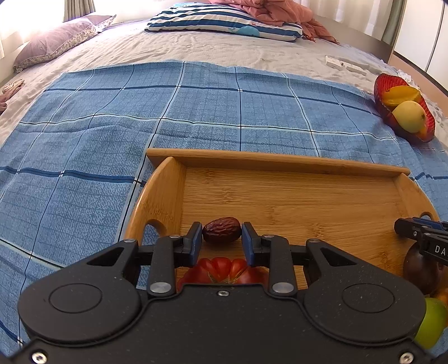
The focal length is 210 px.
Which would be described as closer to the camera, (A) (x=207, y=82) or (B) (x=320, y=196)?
(B) (x=320, y=196)

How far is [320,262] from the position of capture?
72 mm

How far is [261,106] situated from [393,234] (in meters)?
0.268

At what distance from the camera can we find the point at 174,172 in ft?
0.647

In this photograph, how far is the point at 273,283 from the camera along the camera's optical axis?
0.063 meters

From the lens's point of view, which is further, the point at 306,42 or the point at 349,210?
the point at 306,42

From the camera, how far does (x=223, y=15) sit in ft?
2.253

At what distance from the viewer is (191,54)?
49.4cm

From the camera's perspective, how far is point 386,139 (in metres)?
0.312

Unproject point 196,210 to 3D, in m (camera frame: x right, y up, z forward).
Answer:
(-0.025, -0.031, 0.187)

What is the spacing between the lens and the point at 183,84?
34.1 cm

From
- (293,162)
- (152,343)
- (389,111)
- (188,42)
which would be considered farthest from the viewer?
(188,42)

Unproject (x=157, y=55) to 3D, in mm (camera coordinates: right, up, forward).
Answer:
(-181, 335, 489)

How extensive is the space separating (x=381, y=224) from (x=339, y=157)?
0.367 feet

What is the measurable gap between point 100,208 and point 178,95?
0.719 feet

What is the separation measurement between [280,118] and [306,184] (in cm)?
12.9

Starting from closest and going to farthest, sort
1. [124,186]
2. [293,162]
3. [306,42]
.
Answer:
1. [124,186]
2. [293,162]
3. [306,42]

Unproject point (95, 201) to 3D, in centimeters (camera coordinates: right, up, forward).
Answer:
(-13.1, -2.6, 18.4)

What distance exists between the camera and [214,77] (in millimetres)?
361

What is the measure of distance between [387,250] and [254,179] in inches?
6.97

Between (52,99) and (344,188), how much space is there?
1.667ft

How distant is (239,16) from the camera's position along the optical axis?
2.258 ft
